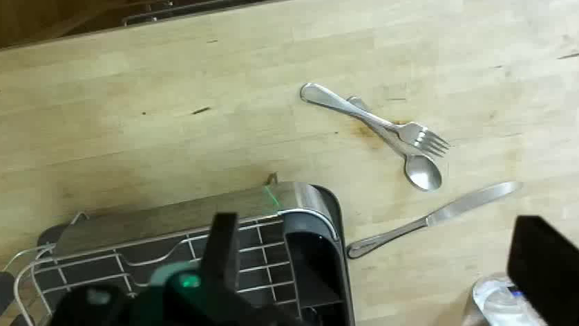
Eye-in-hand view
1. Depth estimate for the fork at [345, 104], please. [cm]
About 60.9 centimetres
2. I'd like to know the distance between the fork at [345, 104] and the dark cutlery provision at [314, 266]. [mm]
About 195 millimetres
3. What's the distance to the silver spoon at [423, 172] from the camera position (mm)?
About 657 millimetres
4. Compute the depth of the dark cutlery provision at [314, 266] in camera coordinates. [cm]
About 55.9 centimetres
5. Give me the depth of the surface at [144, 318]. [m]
About 0.109 metres
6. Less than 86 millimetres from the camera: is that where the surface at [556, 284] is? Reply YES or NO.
NO
